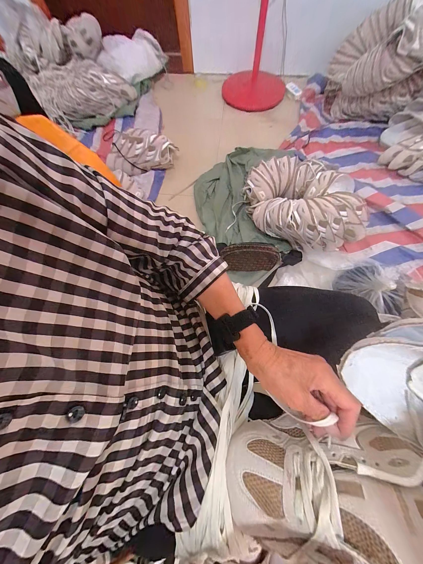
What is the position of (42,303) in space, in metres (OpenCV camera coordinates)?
(-0.131, 0.017, 0.145)

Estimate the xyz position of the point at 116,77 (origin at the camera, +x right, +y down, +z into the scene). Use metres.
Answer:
(-0.696, -1.497, 1.371)

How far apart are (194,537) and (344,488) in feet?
0.565

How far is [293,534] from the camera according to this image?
184mm

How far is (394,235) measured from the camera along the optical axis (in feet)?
2.833

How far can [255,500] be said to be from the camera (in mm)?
201

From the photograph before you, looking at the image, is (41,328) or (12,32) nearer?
(41,328)

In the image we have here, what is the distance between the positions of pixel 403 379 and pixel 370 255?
0.822m

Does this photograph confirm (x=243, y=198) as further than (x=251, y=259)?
Yes

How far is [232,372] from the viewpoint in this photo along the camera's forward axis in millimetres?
289

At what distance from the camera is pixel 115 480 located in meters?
0.177

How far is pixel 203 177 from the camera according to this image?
3.419 feet

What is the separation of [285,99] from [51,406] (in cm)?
182.6

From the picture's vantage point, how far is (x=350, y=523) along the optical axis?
0.541 feet

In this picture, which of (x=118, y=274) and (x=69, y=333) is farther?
(x=118, y=274)

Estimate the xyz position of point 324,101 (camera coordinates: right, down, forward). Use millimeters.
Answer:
(711, -1134, 1176)

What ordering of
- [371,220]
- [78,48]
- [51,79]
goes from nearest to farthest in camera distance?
[371,220]
[51,79]
[78,48]

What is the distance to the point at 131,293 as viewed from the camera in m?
0.195

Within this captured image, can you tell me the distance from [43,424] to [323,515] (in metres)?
0.253

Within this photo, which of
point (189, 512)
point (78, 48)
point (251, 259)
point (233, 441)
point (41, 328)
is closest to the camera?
point (41, 328)

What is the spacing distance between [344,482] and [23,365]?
0.296 meters

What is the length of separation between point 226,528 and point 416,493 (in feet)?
0.620

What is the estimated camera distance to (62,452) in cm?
13.5
